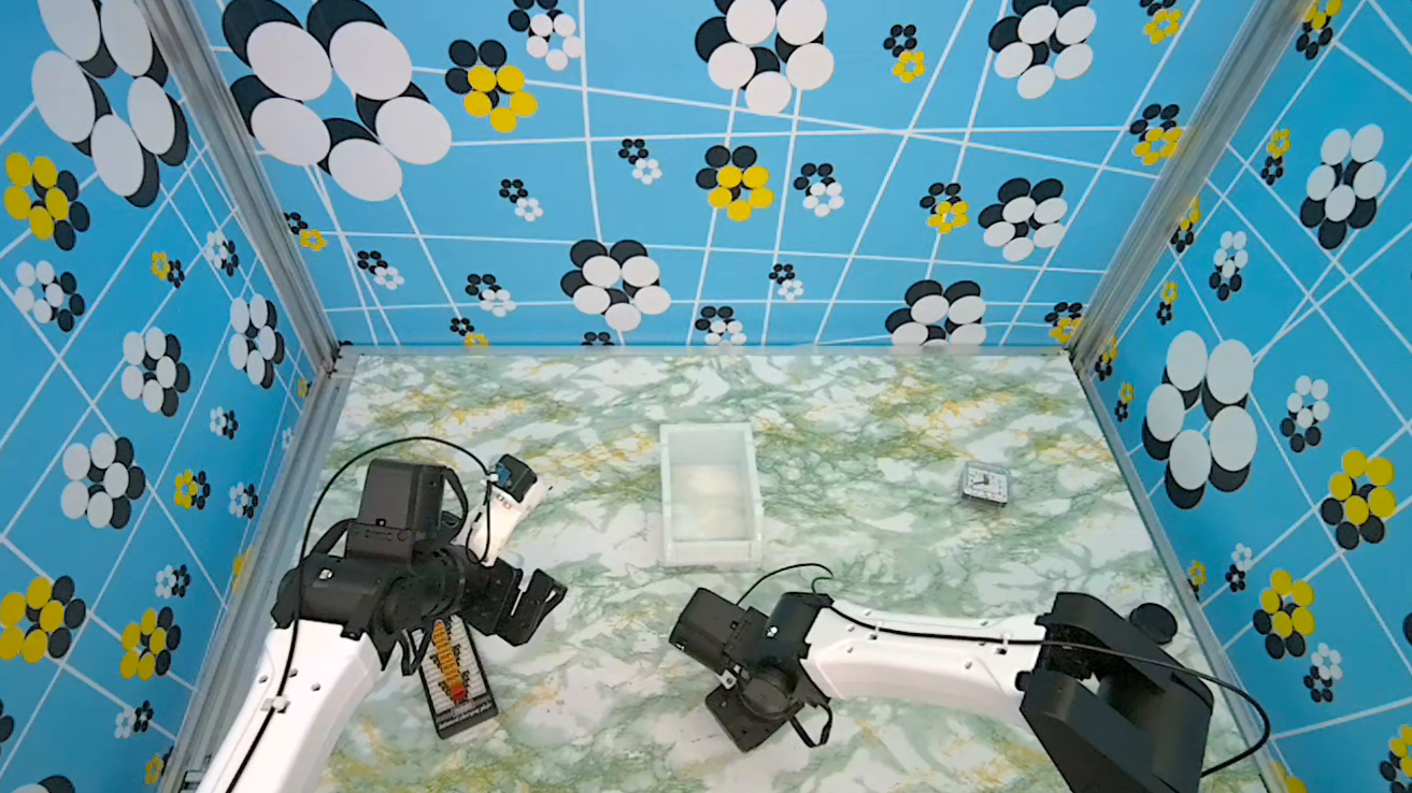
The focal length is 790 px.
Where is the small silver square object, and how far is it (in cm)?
(985, 482), 104.2 cm
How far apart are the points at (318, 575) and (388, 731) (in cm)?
40.5
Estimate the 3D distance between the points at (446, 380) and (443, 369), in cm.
2.7
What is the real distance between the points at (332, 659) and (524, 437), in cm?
64.3
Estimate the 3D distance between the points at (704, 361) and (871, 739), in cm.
58.7
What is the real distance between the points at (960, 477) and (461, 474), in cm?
68.3
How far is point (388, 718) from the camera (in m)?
0.877
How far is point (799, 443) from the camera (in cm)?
111.6
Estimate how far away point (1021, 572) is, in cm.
98.4
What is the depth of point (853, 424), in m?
1.139
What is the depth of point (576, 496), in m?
1.061
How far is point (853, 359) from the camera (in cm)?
122.0
